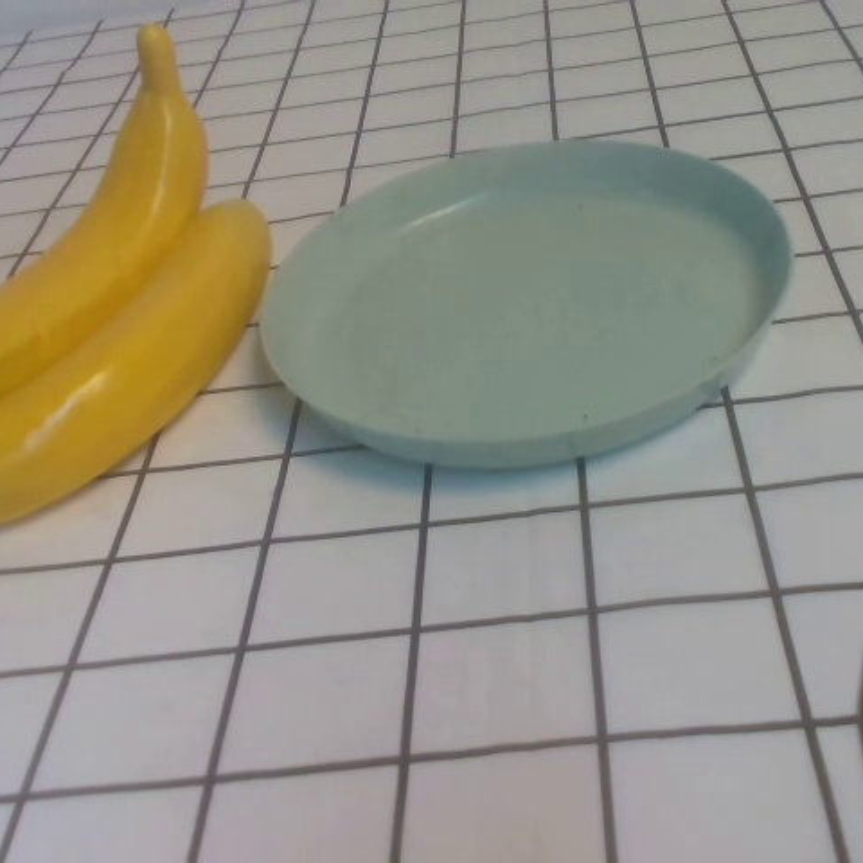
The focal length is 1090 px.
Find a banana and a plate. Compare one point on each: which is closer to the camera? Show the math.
Banana: pixel (56, 432), depth: about 33.7 cm
Plate: pixel (531, 304), depth: about 40.1 cm
Comparison: 33.7 < 40.1
Answer: banana
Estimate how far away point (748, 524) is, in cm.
30.9
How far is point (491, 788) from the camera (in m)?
0.256
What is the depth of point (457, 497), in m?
0.332
